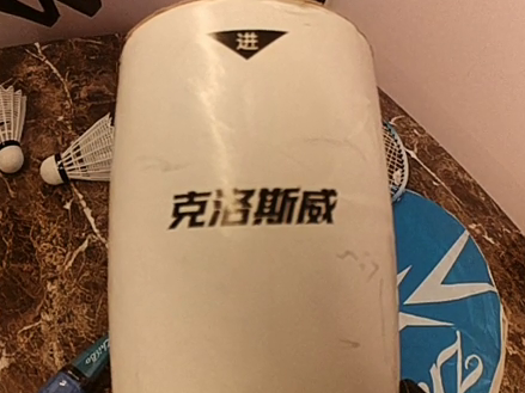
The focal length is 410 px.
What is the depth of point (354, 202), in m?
0.07
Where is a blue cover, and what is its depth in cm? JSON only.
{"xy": [452, 327], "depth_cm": 33.4}
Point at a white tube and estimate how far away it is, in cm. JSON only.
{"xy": [252, 308], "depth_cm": 6.0}
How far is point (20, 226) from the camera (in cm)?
30.2
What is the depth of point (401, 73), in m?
0.65
